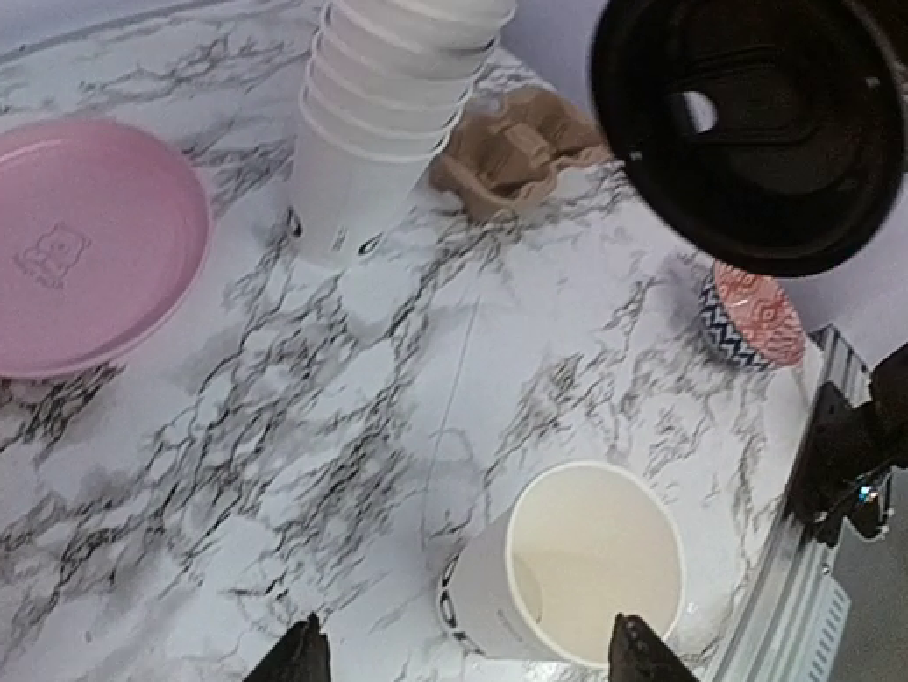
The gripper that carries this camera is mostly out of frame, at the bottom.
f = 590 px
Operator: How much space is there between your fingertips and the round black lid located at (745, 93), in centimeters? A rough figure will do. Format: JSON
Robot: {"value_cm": 14}
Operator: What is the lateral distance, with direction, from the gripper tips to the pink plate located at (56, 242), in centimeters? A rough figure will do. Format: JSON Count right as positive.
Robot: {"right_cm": -25}
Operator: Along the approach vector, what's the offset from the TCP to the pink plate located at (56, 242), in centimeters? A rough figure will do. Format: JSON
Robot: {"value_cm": 23}
